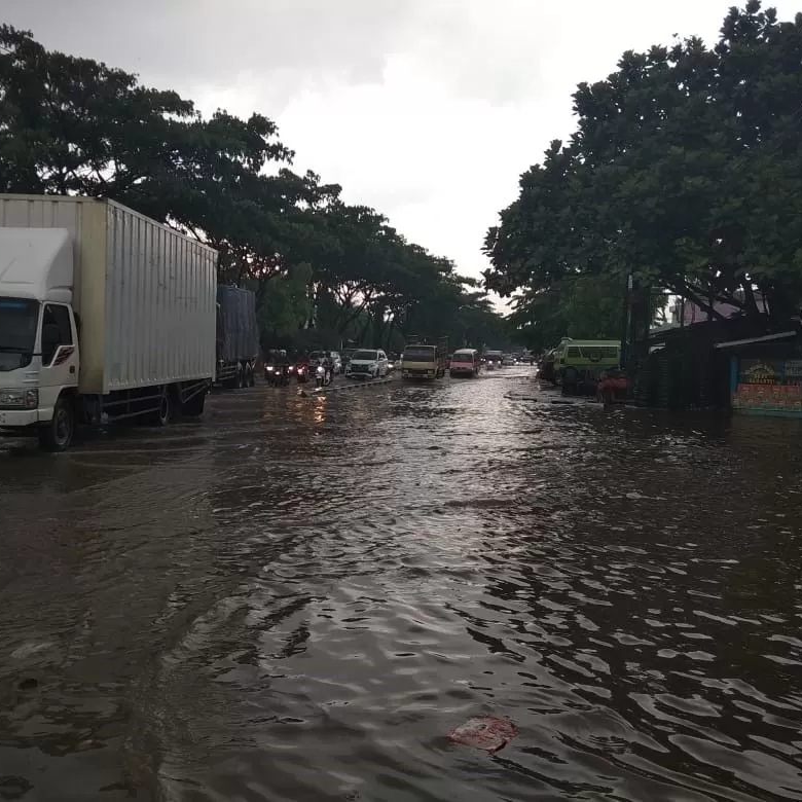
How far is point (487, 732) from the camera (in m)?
3.94
